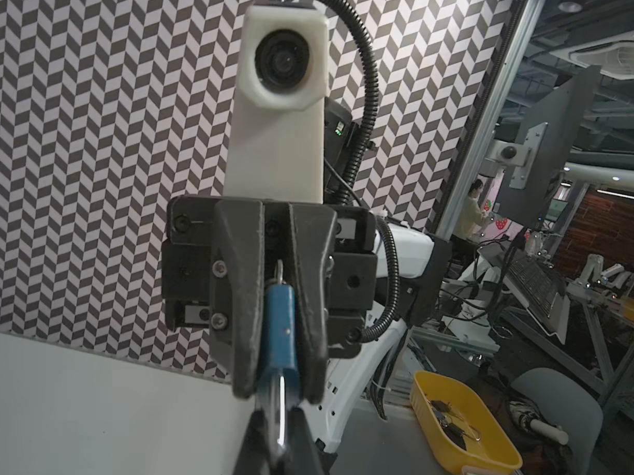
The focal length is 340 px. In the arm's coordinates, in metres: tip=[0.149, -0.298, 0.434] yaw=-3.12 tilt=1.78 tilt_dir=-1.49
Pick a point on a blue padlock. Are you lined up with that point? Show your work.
Blue padlock: at (279, 330)
Spot straight below the gripper: (266, 432)
Offset right in the picture ~ -0.003 m
Offset up in the picture ~ 0.008 m
Picture right, in the arm's axes = (cos(yaw), sin(yaw)) = (cos(-3.12), sin(-3.12)) = (-1.000, -0.022)
Picture up, in the arm's axes = (-sin(yaw), cos(yaw)) = (0.022, -1.000)
Move = offset right * picture right + offset up * picture up = -0.003 * (-1.000, -0.022) + 0.008 * (0.022, -1.000) = (0.003, -0.008) m
Goal = tip + move = (0.149, -0.298) + (0.003, -0.008) = (0.152, -0.306) m
Distance to move = sqrt(0.003**2 + (-0.008)**2) = 0.009 m
Lined up (within 0.02 m)? 0.009 < 0.02, so yes
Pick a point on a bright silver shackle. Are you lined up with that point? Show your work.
Bright silver shackle: at (279, 405)
Spot straight below the gripper: (266, 432)
Offset right in the picture ~ -0.001 m
Offset up in the picture ~ -0.008 m, after correcting for the viewing angle (in raw pixels, the point is above the landing spot)
Picture right, in the arm's axes = (cos(yaw), sin(yaw)) = (cos(-3.12), sin(-3.12)) = (-1.000, -0.022)
Picture up, in the arm's axes = (-sin(yaw), cos(yaw)) = (0.022, -1.000)
Move = offset right * picture right + offset up * picture up = -0.001 * (-1.000, -0.022) + (-0.008) * (0.022, -1.000) = (0.001, 0.008) m
Goal = tip + move = (0.149, -0.298) + (0.001, 0.008) = (0.150, -0.290) m
Distance to move = sqrt(0.001**2 + 0.008**2) = 0.008 m
Lined up (within 0.02 m)? 0.008 < 0.02, so yes
